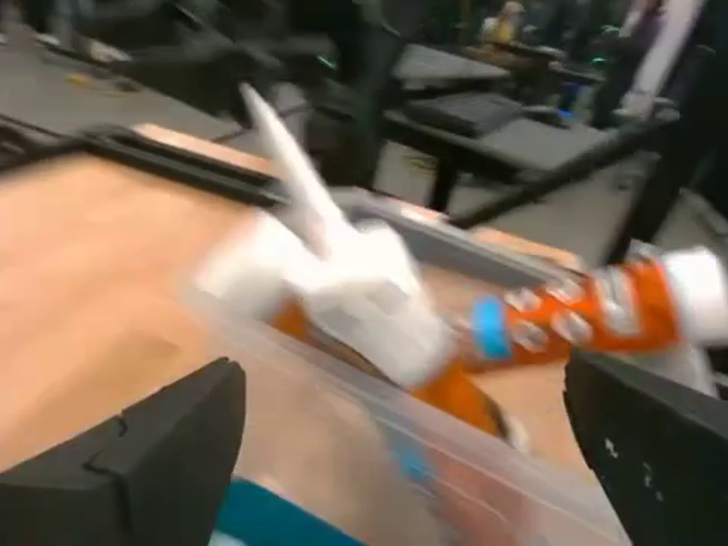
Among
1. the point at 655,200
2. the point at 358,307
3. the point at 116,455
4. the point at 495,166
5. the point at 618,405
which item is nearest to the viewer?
the point at 116,455

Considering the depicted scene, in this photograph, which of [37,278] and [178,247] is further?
[178,247]

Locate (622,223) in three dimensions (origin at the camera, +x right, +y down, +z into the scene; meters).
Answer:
(0.285, -0.054, 0.545)

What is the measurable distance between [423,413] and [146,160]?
631 millimetres

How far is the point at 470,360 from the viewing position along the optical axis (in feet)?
0.936

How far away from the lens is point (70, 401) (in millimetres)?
337

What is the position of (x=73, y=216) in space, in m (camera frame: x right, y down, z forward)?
(-0.329, -0.064, 0.547)

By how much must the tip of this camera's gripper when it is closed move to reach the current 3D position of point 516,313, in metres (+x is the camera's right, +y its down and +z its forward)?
(0.078, 0.003, 0.172)

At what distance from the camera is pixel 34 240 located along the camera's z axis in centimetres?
48.9

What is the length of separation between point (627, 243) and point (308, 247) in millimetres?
461

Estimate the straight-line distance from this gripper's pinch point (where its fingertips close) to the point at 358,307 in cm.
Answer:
8.6

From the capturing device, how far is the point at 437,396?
8.12 inches

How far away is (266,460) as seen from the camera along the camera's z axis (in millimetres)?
328

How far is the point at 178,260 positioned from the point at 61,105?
3.504 m

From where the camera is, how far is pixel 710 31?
0.446 m

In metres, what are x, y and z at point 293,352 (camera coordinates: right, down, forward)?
(-0.031, 0.035, 0.213)

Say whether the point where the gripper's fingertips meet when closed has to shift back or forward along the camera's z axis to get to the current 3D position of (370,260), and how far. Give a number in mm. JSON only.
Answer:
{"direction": "forward", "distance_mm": 91}

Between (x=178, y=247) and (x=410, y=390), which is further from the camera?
(x=178, y=247)

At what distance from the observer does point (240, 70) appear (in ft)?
1.113

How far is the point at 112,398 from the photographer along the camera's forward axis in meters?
0.348

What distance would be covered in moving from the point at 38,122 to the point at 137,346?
127.36 inches

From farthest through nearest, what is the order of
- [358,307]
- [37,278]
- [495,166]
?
[495,166] > [37,278] > [358,307]

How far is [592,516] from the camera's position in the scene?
16.6 centimetres

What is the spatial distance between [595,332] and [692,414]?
20.4 centimetres

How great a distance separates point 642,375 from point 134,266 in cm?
49.7

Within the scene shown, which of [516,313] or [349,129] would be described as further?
[349,129]

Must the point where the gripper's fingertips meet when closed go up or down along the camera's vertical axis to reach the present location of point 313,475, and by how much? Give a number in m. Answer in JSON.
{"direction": "down", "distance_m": 0.113}
